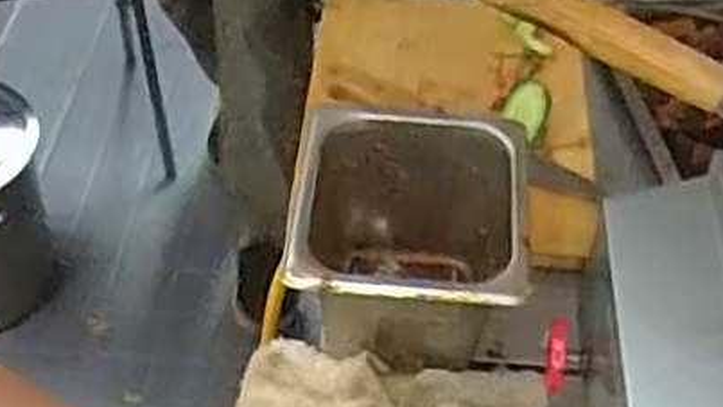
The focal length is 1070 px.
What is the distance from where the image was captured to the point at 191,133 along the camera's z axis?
1.86 meters

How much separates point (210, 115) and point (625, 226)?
1226 mm

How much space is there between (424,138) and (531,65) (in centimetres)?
26.1

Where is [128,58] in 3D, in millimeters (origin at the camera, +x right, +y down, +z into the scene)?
(-402, -251, 1849)

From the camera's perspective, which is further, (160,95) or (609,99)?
(160,95)

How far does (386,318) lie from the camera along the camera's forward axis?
71.7cm

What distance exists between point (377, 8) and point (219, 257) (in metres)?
0.74

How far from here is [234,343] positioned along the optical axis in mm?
1638

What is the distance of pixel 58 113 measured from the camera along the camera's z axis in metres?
2.02

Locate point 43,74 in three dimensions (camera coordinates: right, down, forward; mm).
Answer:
(-587, -239, 1988)

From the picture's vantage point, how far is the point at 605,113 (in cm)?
96.0

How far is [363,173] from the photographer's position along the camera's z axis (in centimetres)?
79.5

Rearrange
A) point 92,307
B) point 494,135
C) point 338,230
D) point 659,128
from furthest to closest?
1. point 92,307
2. point 659,128
3. point 338,230
4. point 494,135

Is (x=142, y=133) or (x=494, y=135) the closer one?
(x=494, y=135)

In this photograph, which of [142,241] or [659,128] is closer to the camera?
[659,128]

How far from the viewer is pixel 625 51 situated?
1.799 feet

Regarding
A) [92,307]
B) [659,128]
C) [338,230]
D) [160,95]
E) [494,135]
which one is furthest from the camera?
[160,95]

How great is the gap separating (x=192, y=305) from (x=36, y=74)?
0.60 metres

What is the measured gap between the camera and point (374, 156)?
78.1 cm

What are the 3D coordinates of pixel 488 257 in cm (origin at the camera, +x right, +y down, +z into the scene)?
(9.8, 4.1, 81.6)

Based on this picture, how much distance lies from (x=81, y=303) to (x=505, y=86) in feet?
3.15

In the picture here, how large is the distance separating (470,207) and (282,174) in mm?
907

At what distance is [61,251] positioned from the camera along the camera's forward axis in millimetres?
1680
